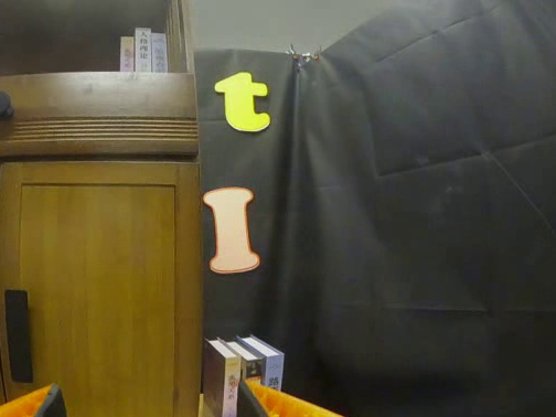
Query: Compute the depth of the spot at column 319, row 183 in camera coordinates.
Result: Somewhere near 46.2 inches.
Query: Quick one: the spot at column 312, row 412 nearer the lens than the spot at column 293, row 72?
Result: Yes.
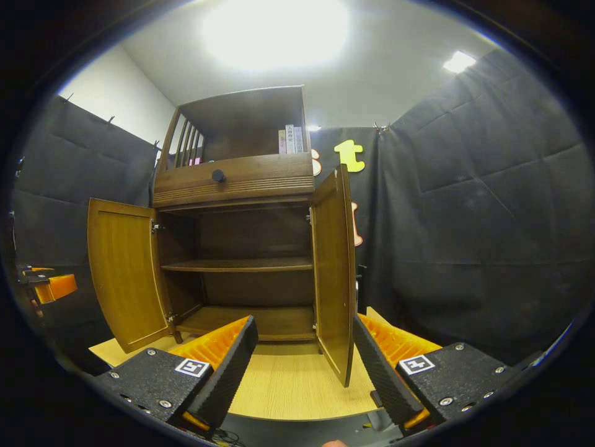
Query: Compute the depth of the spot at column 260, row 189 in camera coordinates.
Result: Somewhere near 22.6 inches.
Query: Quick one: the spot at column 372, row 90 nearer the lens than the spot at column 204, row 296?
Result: No.
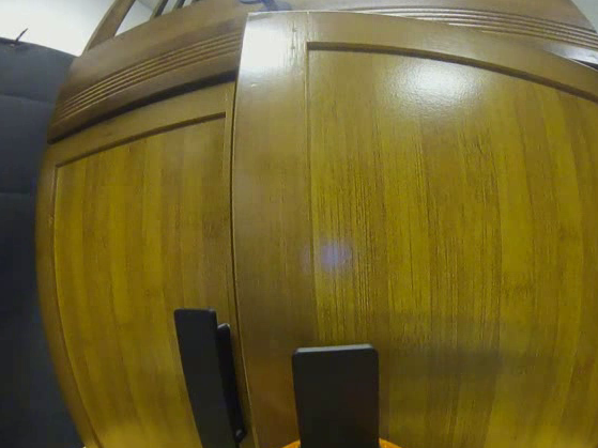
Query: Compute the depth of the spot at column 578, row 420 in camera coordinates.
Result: Somewhere near 5.1 inches.
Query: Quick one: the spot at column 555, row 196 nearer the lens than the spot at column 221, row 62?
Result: Yes.
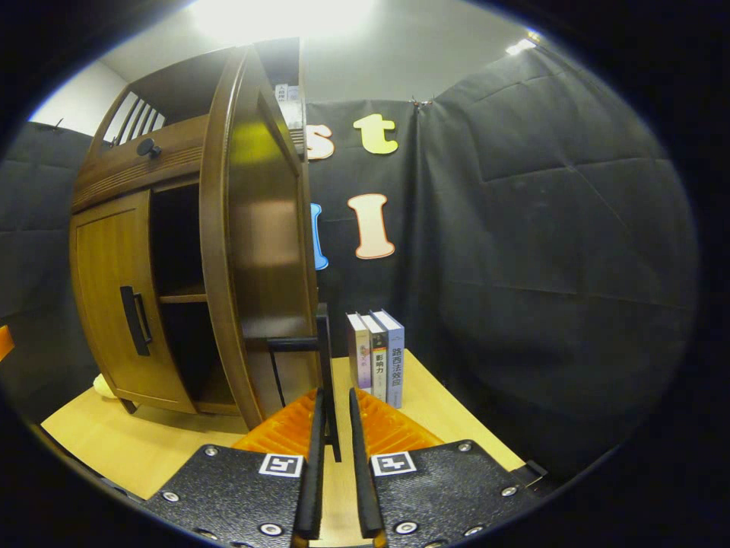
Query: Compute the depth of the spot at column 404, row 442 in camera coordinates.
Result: Somewhere near 2.9 inches.
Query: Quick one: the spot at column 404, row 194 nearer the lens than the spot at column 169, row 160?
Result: No.
